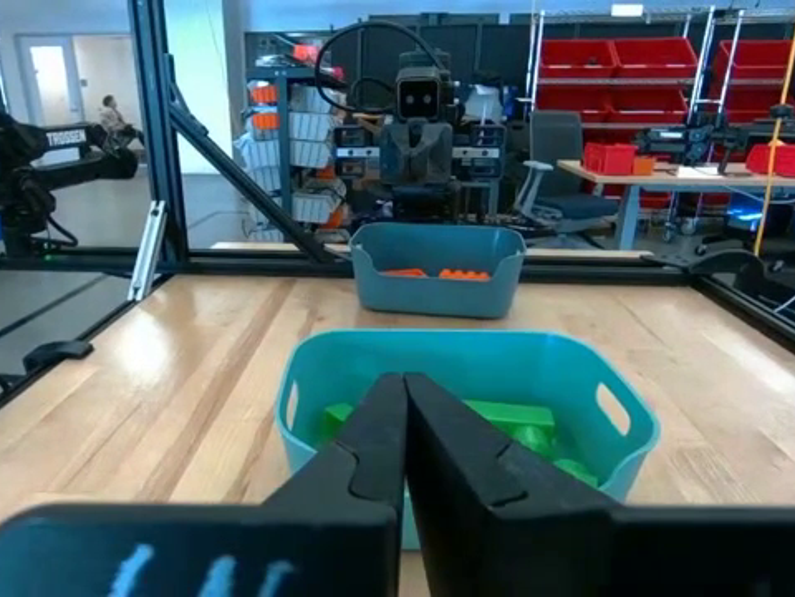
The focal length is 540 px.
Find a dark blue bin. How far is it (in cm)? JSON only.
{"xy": [433, 247], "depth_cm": 70.2}
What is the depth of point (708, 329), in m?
0.586
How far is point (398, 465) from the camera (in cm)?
6.8
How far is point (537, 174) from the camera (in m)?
3.696
